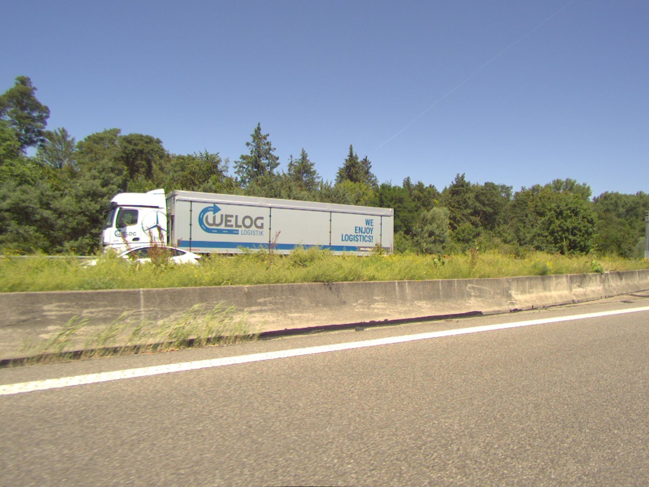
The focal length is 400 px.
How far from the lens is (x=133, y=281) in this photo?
608 centimetres

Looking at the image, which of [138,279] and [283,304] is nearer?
[138,279]

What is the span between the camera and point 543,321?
8319mm

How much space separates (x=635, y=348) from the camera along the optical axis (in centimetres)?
619

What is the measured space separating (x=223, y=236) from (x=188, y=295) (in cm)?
1417

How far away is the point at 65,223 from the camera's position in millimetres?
33700

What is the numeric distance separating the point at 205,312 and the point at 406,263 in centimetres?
498

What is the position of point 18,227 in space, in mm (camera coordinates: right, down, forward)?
(-25051, -1274, 31758)

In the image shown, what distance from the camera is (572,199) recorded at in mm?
59648

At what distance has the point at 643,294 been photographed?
13.9m

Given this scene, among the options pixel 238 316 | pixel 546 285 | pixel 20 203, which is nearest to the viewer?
pixel 238 316

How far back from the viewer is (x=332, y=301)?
7.52 m

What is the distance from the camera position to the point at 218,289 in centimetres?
639

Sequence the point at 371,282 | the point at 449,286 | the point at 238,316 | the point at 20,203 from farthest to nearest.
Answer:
1. the point at 20,203
2. the point at 449,286
3. the point at 371,282
4. the point at 238,316

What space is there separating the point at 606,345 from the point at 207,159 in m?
57.2

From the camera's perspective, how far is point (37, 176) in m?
39.2

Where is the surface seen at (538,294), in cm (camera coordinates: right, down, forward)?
(598, 138, 1145)

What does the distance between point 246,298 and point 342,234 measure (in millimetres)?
17420

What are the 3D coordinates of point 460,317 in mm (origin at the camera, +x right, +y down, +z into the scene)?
(2828, 1475, 8408)

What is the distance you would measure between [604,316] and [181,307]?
890cm

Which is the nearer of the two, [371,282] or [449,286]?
[371,282]

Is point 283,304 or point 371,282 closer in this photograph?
point 283,304

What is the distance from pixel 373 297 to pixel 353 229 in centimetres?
1624
